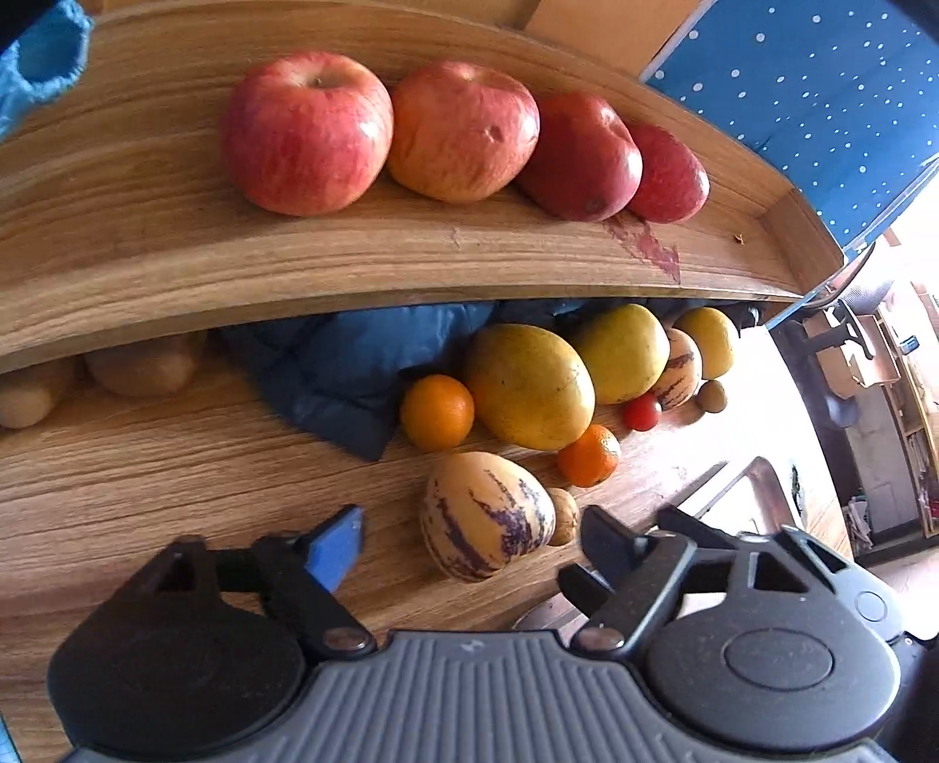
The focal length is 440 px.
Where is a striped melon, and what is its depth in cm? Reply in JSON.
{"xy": [487, 512], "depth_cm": 15.0}
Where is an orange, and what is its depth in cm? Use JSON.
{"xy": [438, 409], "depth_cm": 18.0}
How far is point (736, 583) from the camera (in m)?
0.069
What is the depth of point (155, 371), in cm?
13.6
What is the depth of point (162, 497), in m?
0.142
